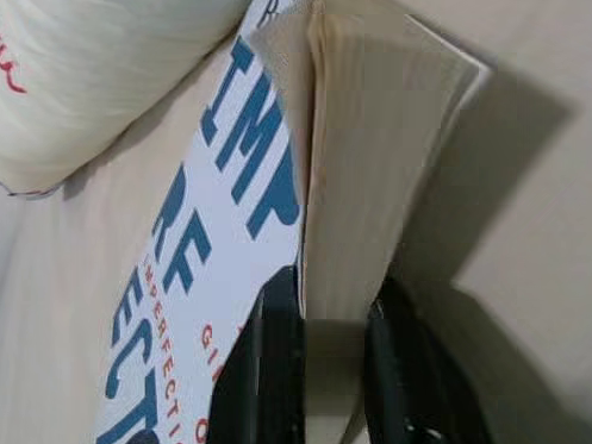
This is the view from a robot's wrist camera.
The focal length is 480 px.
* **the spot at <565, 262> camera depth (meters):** 0.08
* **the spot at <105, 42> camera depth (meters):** 0.22
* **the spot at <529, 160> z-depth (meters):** 0.09
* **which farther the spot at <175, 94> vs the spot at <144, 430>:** spot at <175, 94>
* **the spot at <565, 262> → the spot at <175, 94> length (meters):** 0.24
